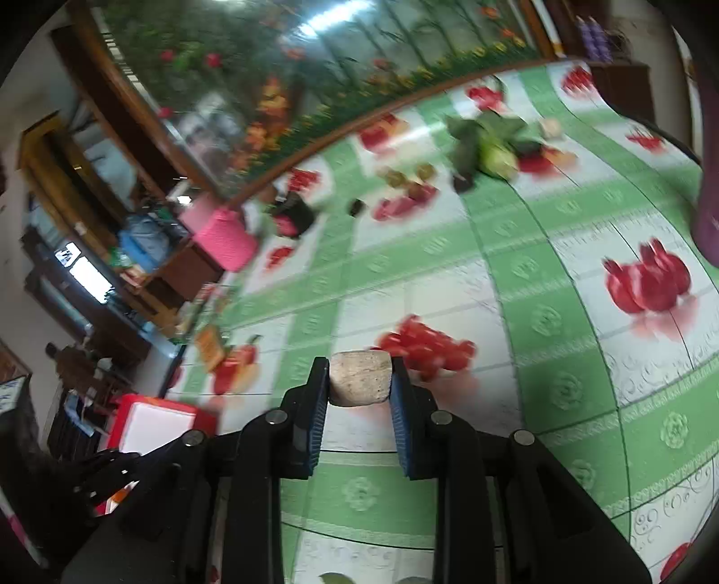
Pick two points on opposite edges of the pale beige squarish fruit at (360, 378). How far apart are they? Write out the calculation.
Actual size ≈ 2.4 cm
Edges: (359, 349), (362, 406)
Apparent size = √((362 - 359)² + (406 - 349)²) = 57 px
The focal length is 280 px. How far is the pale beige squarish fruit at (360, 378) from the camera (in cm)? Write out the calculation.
Depth = focal length × actual size / apparent size = 280 × 2.4 / 57 = 11.8 cm
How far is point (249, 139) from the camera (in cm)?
105.0
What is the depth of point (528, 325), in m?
0.151
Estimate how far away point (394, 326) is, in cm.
20.7
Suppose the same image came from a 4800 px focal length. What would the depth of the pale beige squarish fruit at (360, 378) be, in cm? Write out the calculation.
Depth = focal length × actual size / apparent size = 4800 × 2.4 / 57 = 202.1 cm
